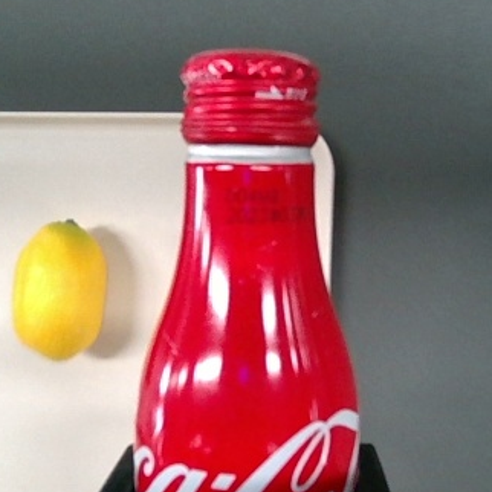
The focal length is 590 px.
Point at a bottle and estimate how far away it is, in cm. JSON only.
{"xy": [248, 404], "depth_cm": 10.7}
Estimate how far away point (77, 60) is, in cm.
36.2
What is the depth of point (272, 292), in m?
0.109
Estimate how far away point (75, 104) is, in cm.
36.3
